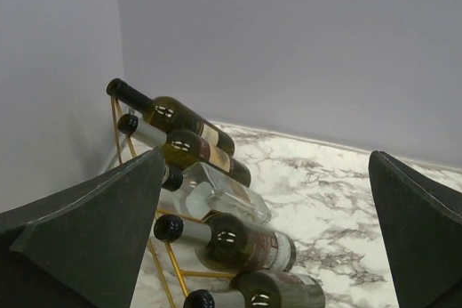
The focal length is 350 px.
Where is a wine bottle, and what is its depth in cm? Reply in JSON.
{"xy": [230, 244], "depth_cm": 43.5}
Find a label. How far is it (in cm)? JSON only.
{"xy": [209, 130], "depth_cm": 66.5}
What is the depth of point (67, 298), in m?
0.08
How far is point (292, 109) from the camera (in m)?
0.84
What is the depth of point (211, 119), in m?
0.87
